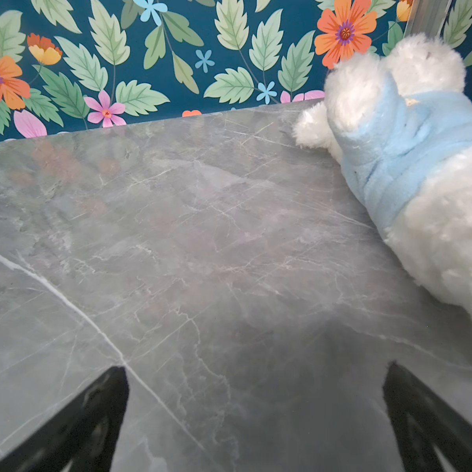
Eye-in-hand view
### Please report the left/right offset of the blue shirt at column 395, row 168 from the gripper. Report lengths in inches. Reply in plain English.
Estimate: 3.6 inches to the right.

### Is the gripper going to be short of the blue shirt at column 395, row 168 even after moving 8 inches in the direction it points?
No

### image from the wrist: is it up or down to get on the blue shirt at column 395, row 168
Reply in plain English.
Should be up.

